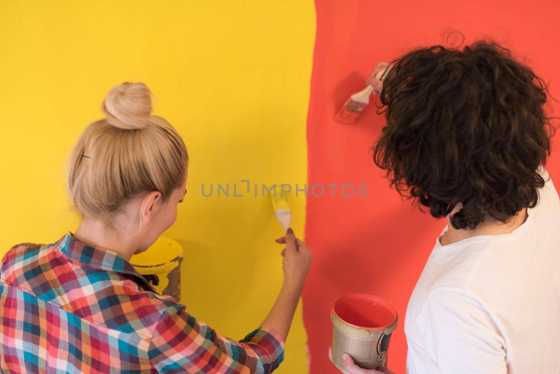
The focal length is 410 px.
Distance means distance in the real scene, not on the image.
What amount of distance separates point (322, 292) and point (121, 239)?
683 mm

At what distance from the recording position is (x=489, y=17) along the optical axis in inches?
42.7

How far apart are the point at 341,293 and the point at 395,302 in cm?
17

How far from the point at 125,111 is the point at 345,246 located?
2.44 ft

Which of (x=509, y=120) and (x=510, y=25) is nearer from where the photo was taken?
(x=509, y=120)

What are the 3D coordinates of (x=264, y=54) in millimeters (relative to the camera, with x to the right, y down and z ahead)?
(-40, -333, 1031)

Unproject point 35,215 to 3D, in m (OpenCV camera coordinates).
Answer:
(-0.60, 0.07, 1.01)

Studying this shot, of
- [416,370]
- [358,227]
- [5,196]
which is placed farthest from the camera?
[358,227]

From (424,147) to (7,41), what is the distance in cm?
93

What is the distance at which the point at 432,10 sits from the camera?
1067mm

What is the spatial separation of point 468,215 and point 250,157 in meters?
0.59

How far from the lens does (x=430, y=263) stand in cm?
76

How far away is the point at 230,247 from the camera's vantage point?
114cm

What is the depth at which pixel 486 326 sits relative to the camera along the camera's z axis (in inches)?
23.8

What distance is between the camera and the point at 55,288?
0.67m

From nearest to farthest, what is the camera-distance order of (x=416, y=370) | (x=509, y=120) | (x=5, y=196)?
(x=509, y=120), (x=416, y=370), (x=5, y=196)

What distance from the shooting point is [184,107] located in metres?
1.02

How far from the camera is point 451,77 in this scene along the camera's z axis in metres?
0.59

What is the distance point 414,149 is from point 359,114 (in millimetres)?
471

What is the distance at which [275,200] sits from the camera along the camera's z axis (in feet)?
3.62

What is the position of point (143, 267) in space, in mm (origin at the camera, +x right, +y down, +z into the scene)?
(-304, 180, 915)

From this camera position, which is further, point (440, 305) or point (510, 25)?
point (510, 25)

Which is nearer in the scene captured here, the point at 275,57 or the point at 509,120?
the point at 509,120
